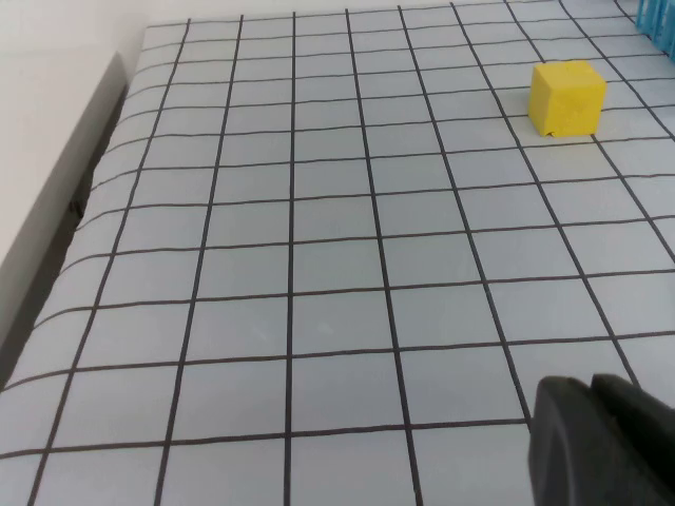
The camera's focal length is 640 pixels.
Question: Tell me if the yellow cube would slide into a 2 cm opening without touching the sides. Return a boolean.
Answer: false

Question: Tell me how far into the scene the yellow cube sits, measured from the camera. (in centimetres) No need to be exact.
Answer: 43

